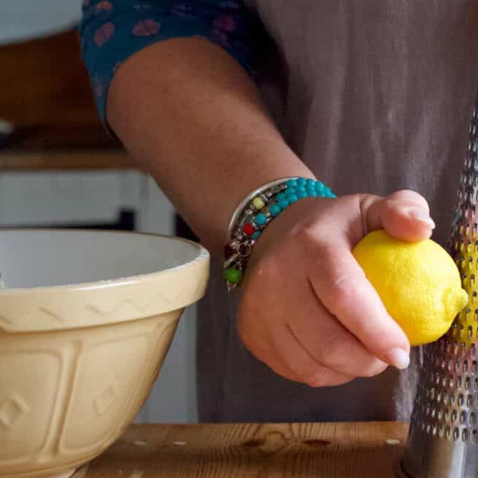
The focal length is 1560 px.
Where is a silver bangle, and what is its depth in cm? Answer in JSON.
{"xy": [249, 201], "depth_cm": 81.2}
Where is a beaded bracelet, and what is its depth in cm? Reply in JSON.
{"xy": [261, 218], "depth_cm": 80.5}
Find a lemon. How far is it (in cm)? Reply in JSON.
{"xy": [413, 283], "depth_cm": 71.5}
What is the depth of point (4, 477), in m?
0.74
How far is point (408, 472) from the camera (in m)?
0.77
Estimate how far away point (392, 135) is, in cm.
91.3
